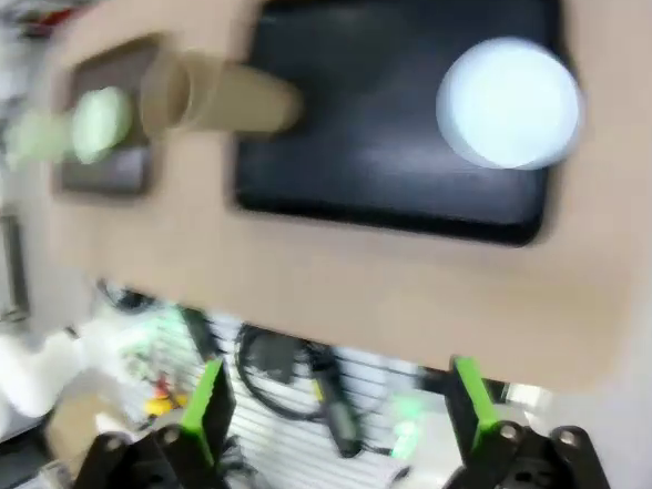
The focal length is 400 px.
The 3D distance between the surface at 29,166 and the black tray at pixel 396,195 comes to 372.9 cm.
The camera sees the black tray at pixel 396,195 at a depth of 43.3 cm.
Out of the surface at 81,409 and the surface at 439,113, closest to the camera is the surface at 439,113.
Judging by eye, the surface at 630,2 is 27.2 cm from the camera.
Measured from the camera, the surface at 29,166 sits behind the surface at 509,187 by 250.5 cm.
Out of the surface at 639,107 and the surface at 347,396, closest to the camera is the surface at 639,107.
distance from the surface at 81,409 to the surface at 347,396 is roughly 270.8 cm
